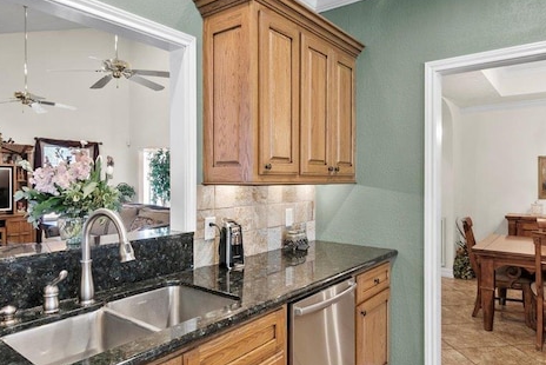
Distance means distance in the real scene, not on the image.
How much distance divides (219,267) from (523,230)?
525cm

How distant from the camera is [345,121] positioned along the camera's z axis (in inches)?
107

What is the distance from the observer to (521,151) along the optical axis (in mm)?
5841

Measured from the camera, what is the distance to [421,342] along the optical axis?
2564 mm

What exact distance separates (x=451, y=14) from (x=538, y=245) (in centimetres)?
218

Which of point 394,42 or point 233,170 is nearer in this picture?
point 233,170

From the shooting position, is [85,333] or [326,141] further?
[326,141]

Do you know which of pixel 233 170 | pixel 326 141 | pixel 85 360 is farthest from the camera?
pixel 326 141

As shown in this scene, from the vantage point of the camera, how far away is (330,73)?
2.54 meters

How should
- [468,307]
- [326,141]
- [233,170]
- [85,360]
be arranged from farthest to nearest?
[468,307] > [326,141] > [233,170] > [85,360]

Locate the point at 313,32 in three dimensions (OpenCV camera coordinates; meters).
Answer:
(0.25, -0.93, 2.38)

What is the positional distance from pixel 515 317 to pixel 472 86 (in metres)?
2.76

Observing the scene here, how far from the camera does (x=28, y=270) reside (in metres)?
1.47

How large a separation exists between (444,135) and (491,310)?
292 cm

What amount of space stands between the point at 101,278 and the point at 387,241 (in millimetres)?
1890

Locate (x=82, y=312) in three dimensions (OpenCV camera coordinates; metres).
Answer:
(-0.73, 0.50, 1.45)

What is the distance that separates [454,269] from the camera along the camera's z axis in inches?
225

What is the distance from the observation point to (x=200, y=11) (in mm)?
2148

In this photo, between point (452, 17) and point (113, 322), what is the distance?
2.59m

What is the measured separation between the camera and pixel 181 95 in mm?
2078

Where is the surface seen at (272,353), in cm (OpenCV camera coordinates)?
(0, 75, 164)

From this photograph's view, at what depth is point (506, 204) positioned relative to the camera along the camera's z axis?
5.93m

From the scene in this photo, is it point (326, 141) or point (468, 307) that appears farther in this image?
point (468, 307)
